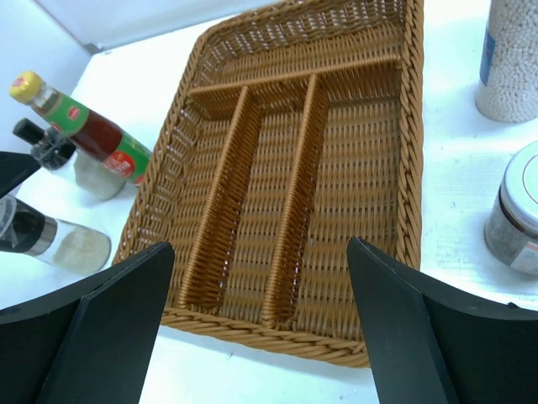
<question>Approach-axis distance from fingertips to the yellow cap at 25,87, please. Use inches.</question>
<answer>8.4</answer>
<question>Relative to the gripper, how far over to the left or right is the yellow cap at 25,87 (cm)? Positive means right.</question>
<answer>-23.3</answer>
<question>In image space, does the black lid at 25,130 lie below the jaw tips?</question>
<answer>no</answer>
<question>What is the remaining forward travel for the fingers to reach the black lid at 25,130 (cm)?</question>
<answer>24.3</answer>
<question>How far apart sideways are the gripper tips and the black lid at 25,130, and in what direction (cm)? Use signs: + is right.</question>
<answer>-28.9</answer>
